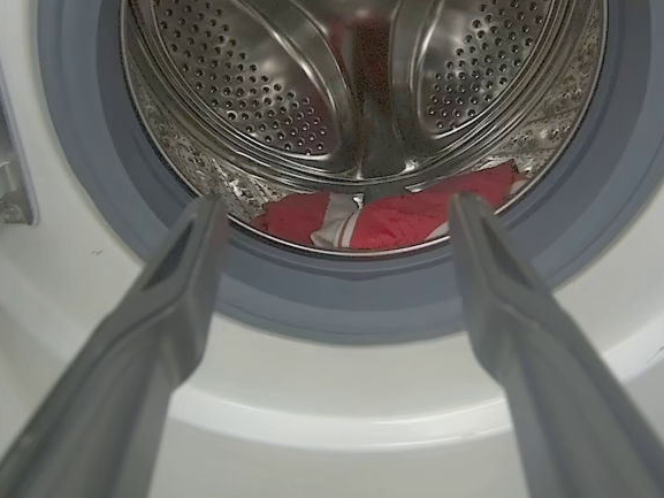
(1) Which is nearer to us in this shot, pixel [91, 51] or pixel [449, 28]?
Solution: pixel [91, 51]
(2) Which is further off, pixel [369, 444] or pixel [663, 245]?
Solution: pixel [369, 444]
(3) Find the distance between pixel [166, 353] and the camera. (Unit: centimetres)
Solution: 8.5 cm
(4) How far is pixel [650, 295] from where the picture was taken, in centimetres?
Solution: 36.8 cm
